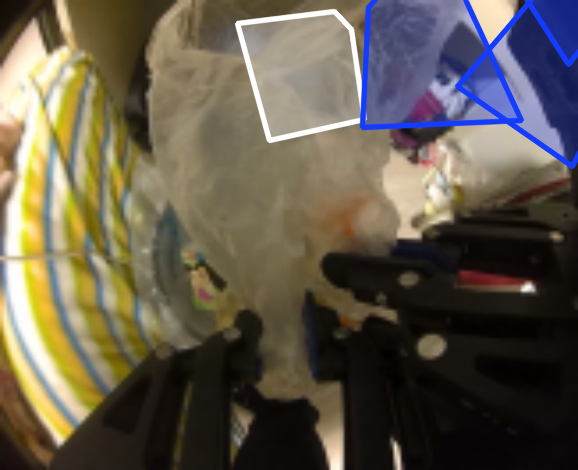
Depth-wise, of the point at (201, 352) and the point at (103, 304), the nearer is the point at (201, 352).
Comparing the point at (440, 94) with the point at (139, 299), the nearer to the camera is the point at (139, 299).
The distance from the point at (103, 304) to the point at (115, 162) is 0.18 m.
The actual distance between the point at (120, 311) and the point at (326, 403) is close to 0.65 m.
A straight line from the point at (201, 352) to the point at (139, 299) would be 0.21 m long.
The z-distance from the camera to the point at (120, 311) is 0.18 m.
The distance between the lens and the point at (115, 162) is 0.21 m.
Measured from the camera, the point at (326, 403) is 0.54 m away.
